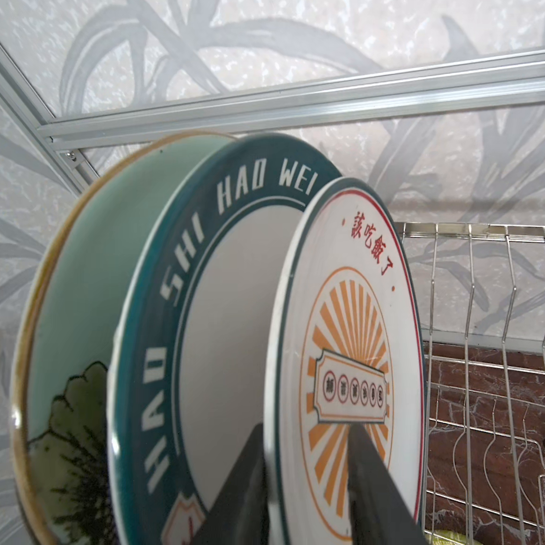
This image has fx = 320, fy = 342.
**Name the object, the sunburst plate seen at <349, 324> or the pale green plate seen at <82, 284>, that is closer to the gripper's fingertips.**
sunburst plate

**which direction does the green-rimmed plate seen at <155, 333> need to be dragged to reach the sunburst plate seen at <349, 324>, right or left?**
right

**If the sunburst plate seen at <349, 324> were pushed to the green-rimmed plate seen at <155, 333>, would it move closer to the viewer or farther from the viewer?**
closer

